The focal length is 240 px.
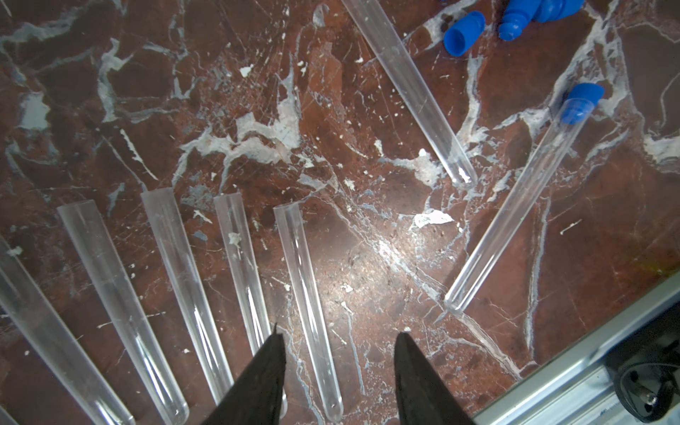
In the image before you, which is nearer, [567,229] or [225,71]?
[225,71]

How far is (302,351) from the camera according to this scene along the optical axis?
0.17 metres

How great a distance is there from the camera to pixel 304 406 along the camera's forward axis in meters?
0.18

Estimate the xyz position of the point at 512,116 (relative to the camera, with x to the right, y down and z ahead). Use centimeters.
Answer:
(11.5, -5.9, 15.8)

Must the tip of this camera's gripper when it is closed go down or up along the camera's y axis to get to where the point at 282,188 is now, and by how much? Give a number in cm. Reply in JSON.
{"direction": "up", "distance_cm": 6.4}

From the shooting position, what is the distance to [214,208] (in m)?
0.15

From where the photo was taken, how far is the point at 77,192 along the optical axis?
142mm

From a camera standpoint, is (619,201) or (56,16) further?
(619,201)

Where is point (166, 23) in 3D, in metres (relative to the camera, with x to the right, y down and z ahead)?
(-0.096, -0.097, 0.132)

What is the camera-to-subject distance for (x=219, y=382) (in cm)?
16.8

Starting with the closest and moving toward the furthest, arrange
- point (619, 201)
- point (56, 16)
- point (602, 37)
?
point (56, 16)
point (602, 37)
point (619, 201)

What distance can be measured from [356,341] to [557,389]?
0.18 meters

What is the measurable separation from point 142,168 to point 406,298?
0.19 meters

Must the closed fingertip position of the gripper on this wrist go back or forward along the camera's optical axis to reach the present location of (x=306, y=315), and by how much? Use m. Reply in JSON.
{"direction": "forward", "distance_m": 0.072}

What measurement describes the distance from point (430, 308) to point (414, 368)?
0.373ft

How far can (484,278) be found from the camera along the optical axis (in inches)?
6.85

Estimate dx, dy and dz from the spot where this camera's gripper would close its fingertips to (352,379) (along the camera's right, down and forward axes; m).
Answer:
(0.010, 0.067, 0.083)

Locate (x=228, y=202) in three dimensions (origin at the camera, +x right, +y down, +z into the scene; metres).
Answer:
(-0.067, -0.005, 0.146)

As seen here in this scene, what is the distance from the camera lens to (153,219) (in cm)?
14.3

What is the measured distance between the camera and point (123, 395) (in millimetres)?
164

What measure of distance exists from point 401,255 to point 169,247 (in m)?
0.15

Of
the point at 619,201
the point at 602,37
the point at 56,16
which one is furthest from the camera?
the point at 619,201

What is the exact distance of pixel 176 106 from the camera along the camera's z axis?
0.14 meters

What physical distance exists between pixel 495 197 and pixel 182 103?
0.21 m

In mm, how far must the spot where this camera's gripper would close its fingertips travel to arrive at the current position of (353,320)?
79

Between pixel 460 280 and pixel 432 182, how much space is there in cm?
7.0
